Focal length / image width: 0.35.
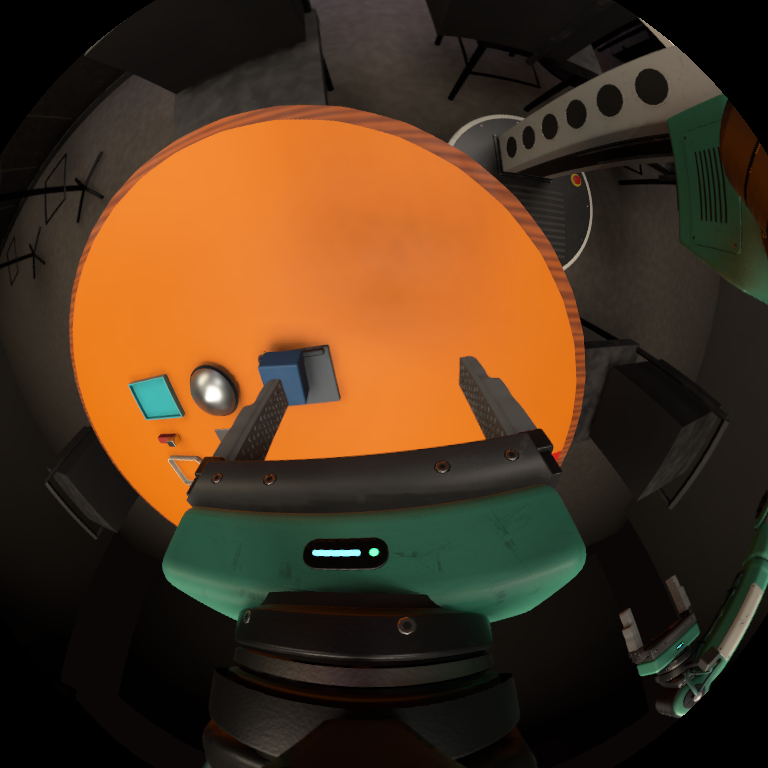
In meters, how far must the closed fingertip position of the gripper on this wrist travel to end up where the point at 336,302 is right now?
0.21

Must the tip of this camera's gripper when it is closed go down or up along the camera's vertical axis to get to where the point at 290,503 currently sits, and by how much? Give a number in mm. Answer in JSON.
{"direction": "down", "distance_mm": 33}

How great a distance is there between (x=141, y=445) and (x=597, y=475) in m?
2.87

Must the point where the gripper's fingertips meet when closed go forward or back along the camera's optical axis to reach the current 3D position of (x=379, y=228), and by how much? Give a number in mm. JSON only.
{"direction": "forward", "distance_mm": 125}

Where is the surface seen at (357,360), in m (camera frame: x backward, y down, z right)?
(-0.378, -0.033, -0.037)

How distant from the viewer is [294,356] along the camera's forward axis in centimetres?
33.2

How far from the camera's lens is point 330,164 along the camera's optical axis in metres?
0.24

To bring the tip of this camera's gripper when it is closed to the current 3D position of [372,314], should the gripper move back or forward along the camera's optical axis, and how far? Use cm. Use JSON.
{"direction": "forward", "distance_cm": 18.1}

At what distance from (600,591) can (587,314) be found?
4730mm

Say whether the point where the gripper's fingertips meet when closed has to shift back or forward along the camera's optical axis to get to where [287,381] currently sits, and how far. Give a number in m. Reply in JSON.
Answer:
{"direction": "forward", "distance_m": 0.168}

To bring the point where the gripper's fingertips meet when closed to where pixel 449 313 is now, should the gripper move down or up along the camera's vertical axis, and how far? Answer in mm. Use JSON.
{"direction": "up", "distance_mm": 93}

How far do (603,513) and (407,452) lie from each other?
12.111 feet

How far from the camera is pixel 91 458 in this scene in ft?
1.95

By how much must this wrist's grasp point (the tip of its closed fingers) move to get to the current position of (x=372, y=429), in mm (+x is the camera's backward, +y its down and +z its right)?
(-277, 77, -10)

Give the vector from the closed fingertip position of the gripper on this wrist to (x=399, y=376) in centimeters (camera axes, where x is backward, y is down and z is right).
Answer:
(-22.8, -0.9, 3.1)

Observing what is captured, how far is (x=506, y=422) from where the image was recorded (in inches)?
3.98

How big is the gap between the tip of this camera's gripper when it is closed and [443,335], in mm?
227

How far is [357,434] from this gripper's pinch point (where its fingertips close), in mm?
297

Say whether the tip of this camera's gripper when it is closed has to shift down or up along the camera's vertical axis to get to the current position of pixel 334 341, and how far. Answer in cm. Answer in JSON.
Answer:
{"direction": "up", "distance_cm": 5.7}

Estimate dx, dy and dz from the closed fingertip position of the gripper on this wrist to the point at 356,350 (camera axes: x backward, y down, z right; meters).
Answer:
(-0.206, -0.045, -0.029)
